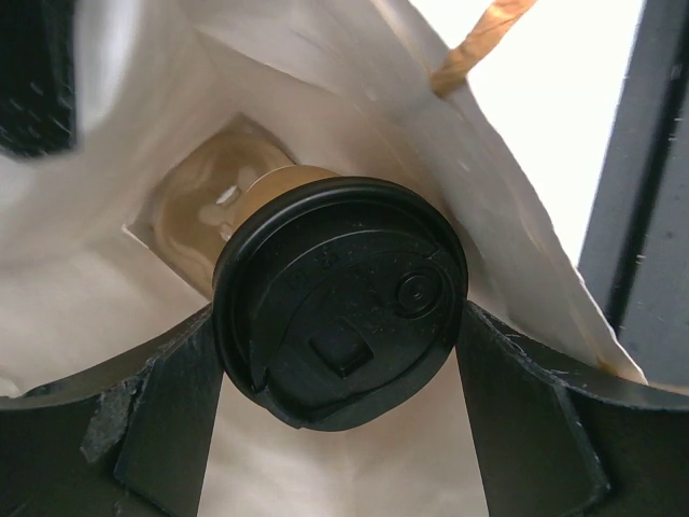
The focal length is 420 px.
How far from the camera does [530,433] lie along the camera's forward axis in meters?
0.089

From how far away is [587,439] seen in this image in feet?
0.224

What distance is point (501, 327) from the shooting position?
0.377ft

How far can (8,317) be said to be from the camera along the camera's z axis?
21.8 cm

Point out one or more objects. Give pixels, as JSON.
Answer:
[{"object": "bag", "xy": [506, 248]}]

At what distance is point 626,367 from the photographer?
107 millimetres

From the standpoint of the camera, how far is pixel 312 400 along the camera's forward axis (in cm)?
13.9

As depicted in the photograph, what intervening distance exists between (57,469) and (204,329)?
0.197 ft

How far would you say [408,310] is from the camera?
0.138 m

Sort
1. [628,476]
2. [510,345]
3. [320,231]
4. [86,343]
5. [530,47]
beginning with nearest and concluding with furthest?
1. [628,476]
2. [510,345]
3. [320,231]
4. [86,343]
5. [530,47]

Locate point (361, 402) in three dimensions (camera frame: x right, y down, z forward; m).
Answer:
(0.004, 0.048, 0.144)

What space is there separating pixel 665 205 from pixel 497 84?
0.153m

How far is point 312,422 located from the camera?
0.454ft

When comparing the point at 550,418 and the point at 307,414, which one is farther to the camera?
the point at 307,414

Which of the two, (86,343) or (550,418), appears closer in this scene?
(550,418)

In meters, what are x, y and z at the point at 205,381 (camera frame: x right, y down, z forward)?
(-0.041, 0.034, 0.120)

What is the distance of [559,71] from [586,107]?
0.110ft

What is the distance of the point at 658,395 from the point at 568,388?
0.043 feet
